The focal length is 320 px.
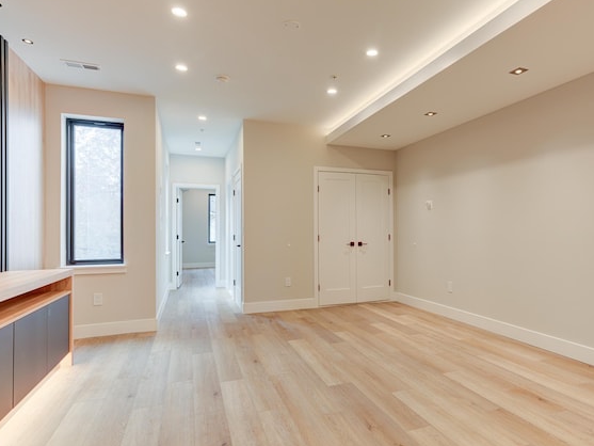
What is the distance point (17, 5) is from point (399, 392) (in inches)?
162

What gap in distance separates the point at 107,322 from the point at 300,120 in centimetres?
379

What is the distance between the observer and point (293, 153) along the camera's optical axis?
504 cm

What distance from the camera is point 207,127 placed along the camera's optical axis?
5179 mm

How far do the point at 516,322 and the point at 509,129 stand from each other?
2194 millimetres

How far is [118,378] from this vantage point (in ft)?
8.78

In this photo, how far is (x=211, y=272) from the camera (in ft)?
31.1

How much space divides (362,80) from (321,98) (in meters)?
0.63

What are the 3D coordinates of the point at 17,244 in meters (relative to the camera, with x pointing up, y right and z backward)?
(-0.21, -2.69, -3.05)

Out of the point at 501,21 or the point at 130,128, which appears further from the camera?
the point at 130,128

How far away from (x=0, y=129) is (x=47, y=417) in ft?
7.95

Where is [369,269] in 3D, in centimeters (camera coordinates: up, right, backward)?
(-81, 126, -547)

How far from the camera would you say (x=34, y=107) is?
11.2 feet

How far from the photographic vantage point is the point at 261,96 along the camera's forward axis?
156 inches

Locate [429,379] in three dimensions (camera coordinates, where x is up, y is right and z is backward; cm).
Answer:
(-129, 109, -258)

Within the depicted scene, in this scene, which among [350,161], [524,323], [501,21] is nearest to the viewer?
[501,21]

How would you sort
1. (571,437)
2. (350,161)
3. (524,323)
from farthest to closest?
(350,161) → (524,323) → (571,437)

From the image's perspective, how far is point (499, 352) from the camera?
10.3 ft

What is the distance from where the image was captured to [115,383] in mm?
2582

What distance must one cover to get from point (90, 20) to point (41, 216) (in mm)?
2178

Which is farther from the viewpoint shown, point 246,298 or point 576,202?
point 246,298

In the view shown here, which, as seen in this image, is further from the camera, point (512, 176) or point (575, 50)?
point (512, 176)

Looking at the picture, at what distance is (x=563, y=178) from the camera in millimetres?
3111
